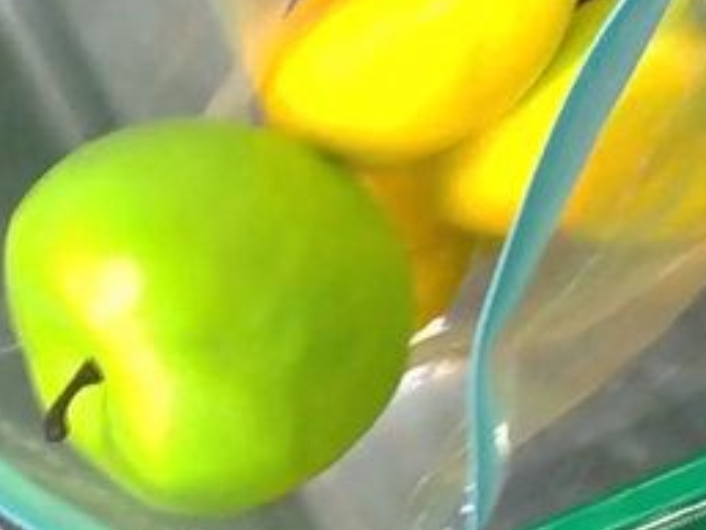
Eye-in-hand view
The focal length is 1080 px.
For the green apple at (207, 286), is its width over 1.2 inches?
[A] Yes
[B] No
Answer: [A]
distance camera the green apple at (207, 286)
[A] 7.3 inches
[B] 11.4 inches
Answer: [A]
